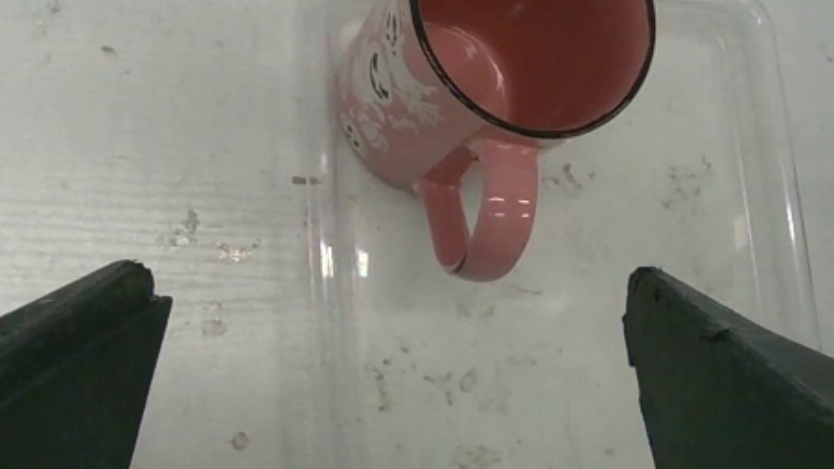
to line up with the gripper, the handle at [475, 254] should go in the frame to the left.
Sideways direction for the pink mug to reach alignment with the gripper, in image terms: left.
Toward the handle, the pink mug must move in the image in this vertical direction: down.
